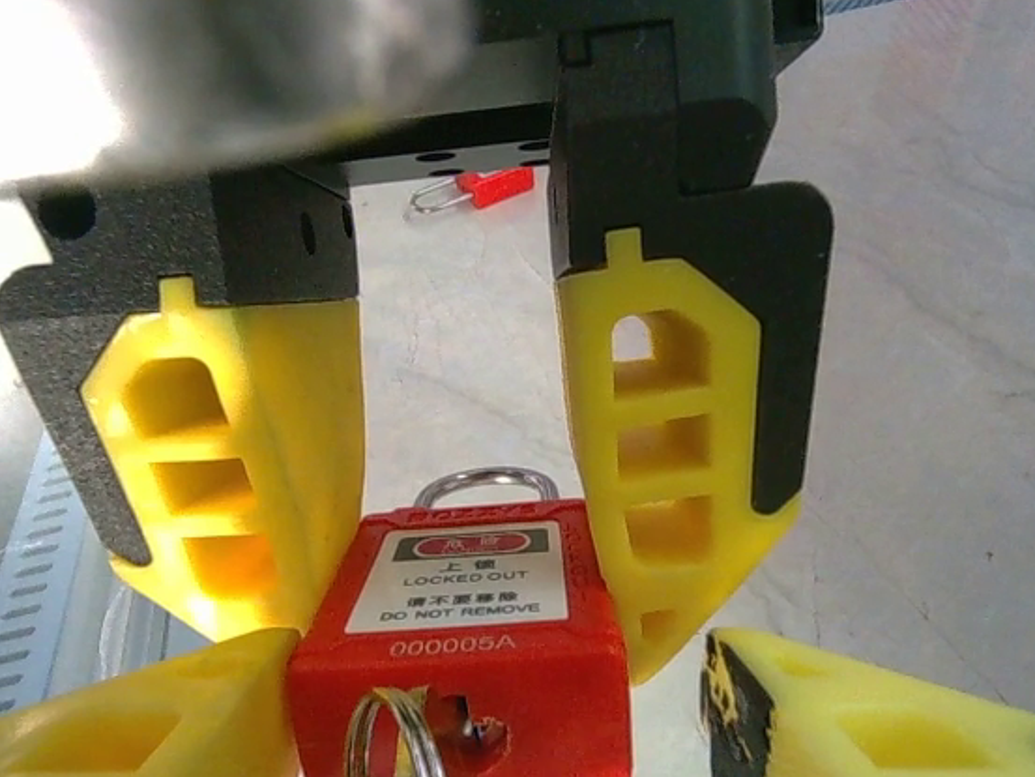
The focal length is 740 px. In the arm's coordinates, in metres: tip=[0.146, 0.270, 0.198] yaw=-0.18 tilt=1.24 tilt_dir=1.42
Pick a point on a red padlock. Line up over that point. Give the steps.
Red padlock: pixel (465, 659)
Where the gripper would land: (504, 667)
Offset right in the picture ≈ -0.003 m
Offset up in the picture ≈ -0.006 m
Picture right, in the arm's axes = (cos(yaw), sin(yaw)) = (cos(-0.18), sin(-0.18)) = (0.984, -0.179)
Picture up, in the arm's axes = (-sin(yaw), cos(yaw)) = (0.179, 0.984)
Move = offset right × picture right + offset up × picture up = -0.003 × (0.984, -0.179) + (-0.006) × (0.179, 0.984) = (-0.004, -0.005) m
Target = tip + move = (0.146, 0.270) + (-0.004, -0.005) = (0.142, 0.265) m
Length of the move = √((-0.004)² + (-0.005)²) = 0.006 m
Already lined up (within 0.02 m)? 0.006 < 0.02, so yes
